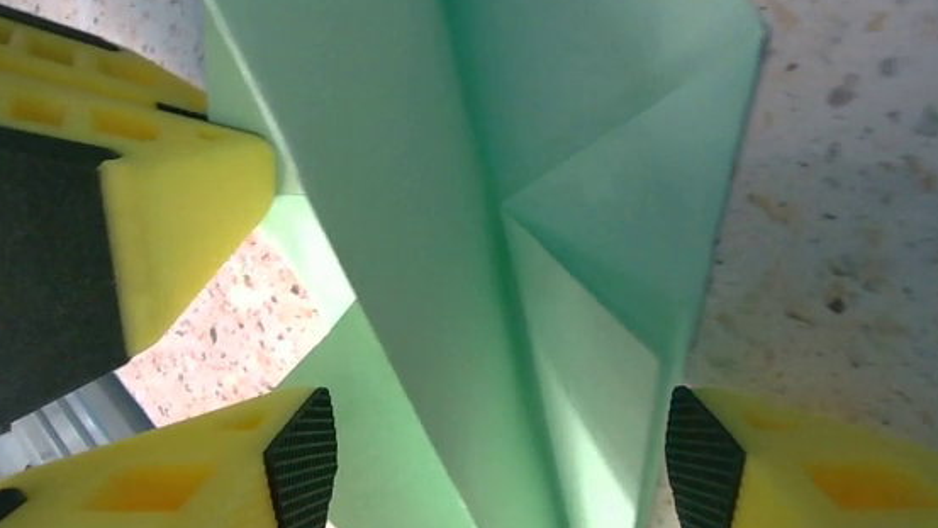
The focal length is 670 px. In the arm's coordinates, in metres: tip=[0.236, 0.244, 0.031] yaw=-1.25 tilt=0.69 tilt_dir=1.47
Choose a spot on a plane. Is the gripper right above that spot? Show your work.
Plane: at (455, 65)
Spot straight below the gripper: (586, 355)
Offset right in the picture ≈ -0.023 m
Offset up in the picture ≈ 0.048 m
Picture right, in the arm's axes = (cos(yaw), sin(yaw)) = (cos(-1.25), sin(-1.25)) = (0.315, -0.949)
Picture up, in the arm's axes = (-sin(yaw), cos(yaw)) = (0.949, 0.315)
Move = offset right · picture right + offset up · picture up = -0.023 · (0.315, -0.949) + 0.048 · (0.949, 0.315) = (0.038, 0.037) m
New position = tip + move = (0.236, 0.244) + (0.038, 0.037) = (0.274, 0.281) m
Length of the move = √(0.038² + 0.037²) = 0.053 m
Lined up (within 0.02 m)? 0.053 ≥ 0.02, so no
